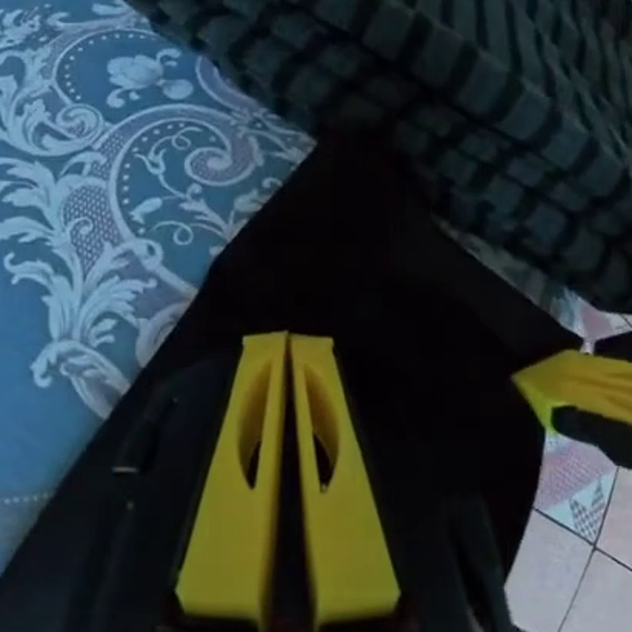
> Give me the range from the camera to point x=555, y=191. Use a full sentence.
Point x=555, y=191 is at a depth of 9.6 inches.
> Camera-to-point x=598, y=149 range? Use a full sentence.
The camera sees point x=598, y=149 at a depth of 8.8 inches.
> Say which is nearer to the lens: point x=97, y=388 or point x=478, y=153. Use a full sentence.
Between point x=97, y=388 and point x=478, y=153, the one more in the foreground is point x=97, y=388.
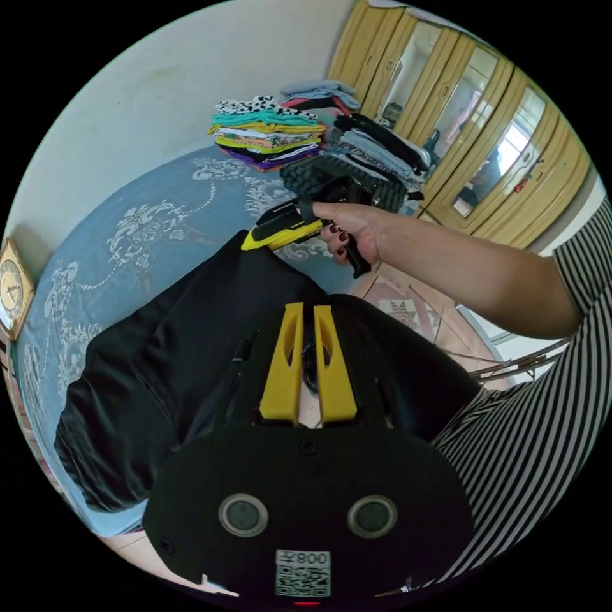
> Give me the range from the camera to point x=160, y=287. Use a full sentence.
Point x=160, y=287 is at a depth of 14.7 inches.
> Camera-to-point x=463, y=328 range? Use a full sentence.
The camera sees point x=463, y=328 at a depth of 58.6 inches.
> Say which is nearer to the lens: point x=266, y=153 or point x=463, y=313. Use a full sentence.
Between point x=266, y=153 and point x=463, y=313, the one more in the foreground is point x=266, y=153.
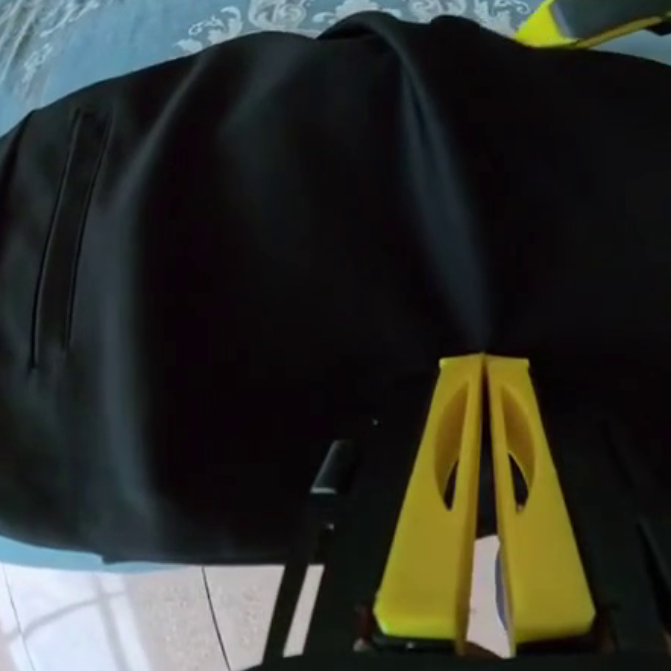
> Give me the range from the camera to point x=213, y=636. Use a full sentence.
Point x=213, y=636 is at a depth of 35.6 inches.
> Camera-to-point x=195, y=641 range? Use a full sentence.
The camera sees point x=195, y=641 at a depth of 36.0 inches.
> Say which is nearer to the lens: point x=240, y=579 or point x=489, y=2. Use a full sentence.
Between point x=240, y=579 and point x=489, y=2, the one more in the foreground is point x=489, y=2.
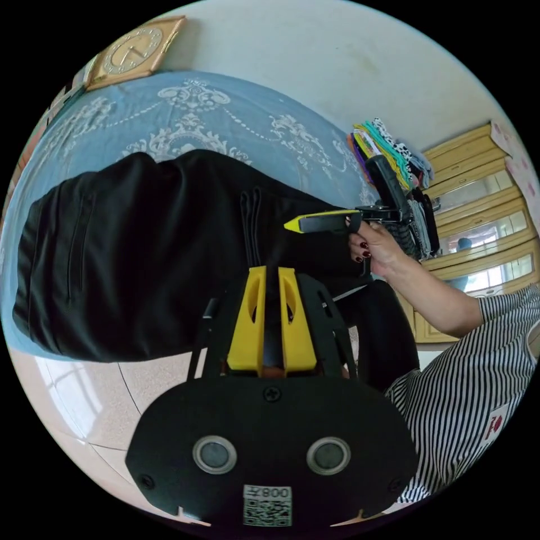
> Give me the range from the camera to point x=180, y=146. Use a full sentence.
Point x=180, y=146 is at a depth of 10.8 inches.
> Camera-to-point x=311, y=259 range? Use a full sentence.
The camera sees point x=311, y=259 at a depth of 15.0 inches.
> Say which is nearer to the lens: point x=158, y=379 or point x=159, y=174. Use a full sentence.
Between point x=158, y=379 and point x=159, y=174, the one more in the foreground is point x=159, y=174.
